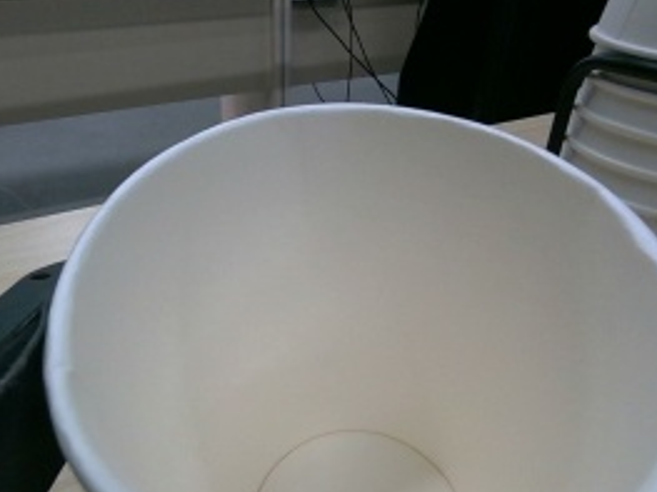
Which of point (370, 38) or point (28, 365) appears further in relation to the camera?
point (370, 38)

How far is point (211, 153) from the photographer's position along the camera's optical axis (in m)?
0.09

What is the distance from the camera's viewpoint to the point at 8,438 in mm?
65

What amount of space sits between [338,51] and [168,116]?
0.84 metres

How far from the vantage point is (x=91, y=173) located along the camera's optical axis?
170.8 cm

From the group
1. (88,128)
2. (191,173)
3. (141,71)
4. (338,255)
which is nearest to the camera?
(191,173)

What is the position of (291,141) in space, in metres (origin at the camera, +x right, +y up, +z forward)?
(-0.007, 0.019, 0.098)

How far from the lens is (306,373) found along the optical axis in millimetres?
134

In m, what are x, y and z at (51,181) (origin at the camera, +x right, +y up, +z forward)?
(-0.878, 0.206, 1.653)

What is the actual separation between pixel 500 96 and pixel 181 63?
829 millimetres

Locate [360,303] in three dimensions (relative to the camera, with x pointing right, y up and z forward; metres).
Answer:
(0.007, -0.013, 0.120)

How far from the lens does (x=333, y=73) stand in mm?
1663

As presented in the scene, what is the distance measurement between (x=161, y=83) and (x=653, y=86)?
55.91 inches

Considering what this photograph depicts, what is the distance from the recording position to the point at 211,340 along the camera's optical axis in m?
0.11

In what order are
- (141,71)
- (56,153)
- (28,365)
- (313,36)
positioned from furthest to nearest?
(56,153), (313,36), (141,71), (28,365)

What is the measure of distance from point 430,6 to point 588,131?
4.398 feet

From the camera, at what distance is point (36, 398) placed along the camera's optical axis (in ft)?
0.23

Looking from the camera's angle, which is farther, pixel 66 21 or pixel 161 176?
pixel 66 21

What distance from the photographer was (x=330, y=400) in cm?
14.2

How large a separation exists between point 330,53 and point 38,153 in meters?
1.07

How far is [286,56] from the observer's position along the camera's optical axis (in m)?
1.56

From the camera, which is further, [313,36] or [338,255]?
[313,36]

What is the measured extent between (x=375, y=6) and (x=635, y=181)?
1.53 meters
